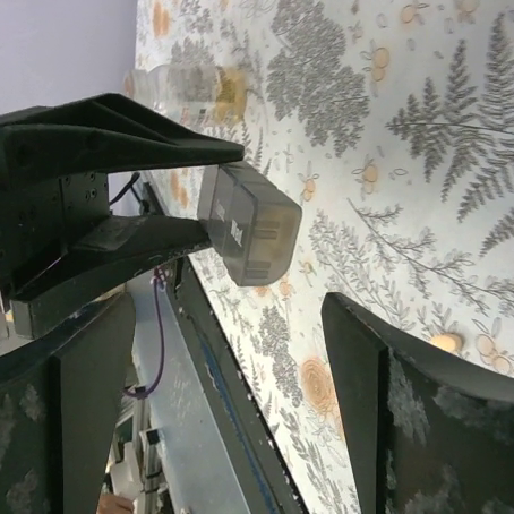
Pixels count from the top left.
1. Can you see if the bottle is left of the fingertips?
yes
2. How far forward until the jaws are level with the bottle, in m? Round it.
0.24m
